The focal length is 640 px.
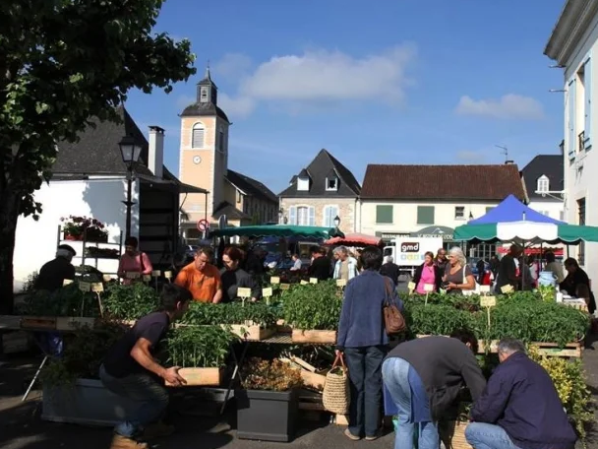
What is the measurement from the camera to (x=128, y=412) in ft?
18.5

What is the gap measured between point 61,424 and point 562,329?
4608 mm

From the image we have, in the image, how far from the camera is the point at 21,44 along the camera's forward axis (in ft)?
23.1

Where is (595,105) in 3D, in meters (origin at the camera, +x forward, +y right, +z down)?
(13.61, 6.28, -2.51)

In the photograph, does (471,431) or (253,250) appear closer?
(471,431)

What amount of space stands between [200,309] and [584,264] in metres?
11.5

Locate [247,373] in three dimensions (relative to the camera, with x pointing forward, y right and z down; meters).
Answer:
(5.79, -0.46, 1.34)

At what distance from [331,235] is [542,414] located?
647 inches

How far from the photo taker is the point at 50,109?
8.26m

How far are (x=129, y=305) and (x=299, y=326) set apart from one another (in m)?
1.78

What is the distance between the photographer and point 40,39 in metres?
7.33

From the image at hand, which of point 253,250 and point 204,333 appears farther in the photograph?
point 253,250

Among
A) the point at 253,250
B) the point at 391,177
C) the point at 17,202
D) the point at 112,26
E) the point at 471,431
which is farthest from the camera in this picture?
the point at 391,177

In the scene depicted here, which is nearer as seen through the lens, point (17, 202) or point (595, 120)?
point (17, 202)

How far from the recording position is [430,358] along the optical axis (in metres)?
4.34

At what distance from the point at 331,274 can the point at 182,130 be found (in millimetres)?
45321

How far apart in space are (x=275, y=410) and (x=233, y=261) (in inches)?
91.0

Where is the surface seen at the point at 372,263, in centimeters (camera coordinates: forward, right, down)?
(555, 63, 33)

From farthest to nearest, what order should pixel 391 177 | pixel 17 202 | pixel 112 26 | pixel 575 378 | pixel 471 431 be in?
1. pixel 391 177
2. pixel 17 202
3. pixel 112 26
4. pixel 575 378
5. pixel 471 431

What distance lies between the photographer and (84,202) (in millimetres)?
13538

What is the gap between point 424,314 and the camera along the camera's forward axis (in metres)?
5.86

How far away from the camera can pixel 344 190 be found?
50.9 meters

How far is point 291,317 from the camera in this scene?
5.90 m
